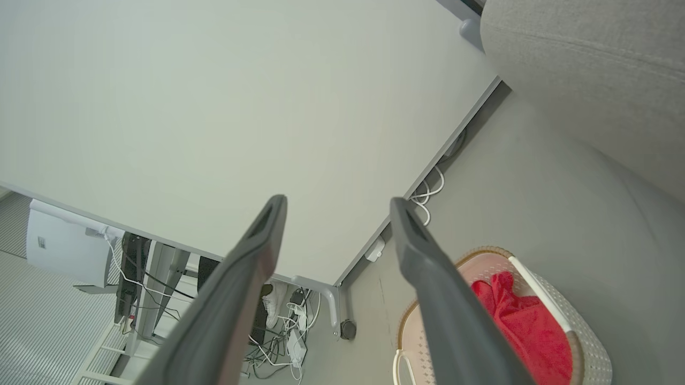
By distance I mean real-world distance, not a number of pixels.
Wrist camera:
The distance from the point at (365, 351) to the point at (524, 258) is 582 mm.
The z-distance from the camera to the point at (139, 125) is 667 mm.
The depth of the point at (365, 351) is 839 mm.
